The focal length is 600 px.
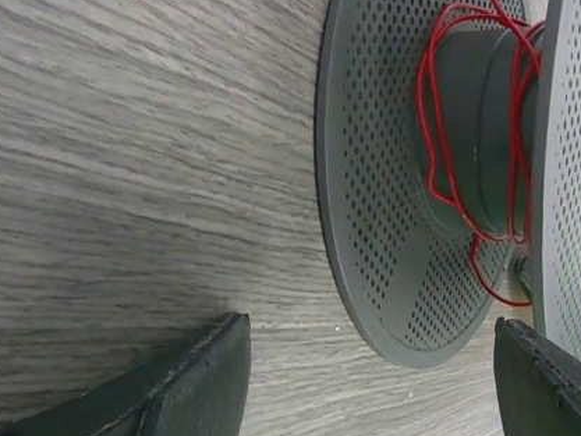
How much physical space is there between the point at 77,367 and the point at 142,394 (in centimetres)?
3.2

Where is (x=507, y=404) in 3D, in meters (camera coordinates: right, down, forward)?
(0.047, 0.041, 0.124)

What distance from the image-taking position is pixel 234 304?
153 millimetres

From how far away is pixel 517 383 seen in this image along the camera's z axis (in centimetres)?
11.6

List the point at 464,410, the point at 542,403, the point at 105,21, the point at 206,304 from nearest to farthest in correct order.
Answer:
the point at 542,403 < the point at 105,21 < the point at 206,304 < the point at 464,410

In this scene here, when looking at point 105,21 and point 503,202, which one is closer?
point 105,21

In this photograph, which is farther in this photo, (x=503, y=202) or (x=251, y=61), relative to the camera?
(x=503, y=202)

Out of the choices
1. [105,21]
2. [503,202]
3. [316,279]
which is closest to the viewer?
[105,21]

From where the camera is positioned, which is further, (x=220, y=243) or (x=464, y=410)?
(x=464, y=410)

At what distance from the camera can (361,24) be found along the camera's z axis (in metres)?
0.186

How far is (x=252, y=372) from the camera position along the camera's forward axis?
0.528 ft

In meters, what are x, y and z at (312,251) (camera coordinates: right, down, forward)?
(0.007, 0.010, 0.177)

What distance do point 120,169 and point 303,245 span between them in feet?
0.210

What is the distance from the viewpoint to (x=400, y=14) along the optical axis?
0.204 m

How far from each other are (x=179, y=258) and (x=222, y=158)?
1.02 inches

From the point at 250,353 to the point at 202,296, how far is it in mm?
19

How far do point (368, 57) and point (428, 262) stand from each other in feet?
0.296

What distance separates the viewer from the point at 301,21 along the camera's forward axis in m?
0.165

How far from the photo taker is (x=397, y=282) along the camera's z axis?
8.68 inches

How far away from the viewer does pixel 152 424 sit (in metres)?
0.087

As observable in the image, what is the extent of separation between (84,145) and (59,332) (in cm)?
3.5

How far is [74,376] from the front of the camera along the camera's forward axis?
0.394 ft

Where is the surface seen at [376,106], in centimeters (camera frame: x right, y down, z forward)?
(2.9, -3.6, 19.7)
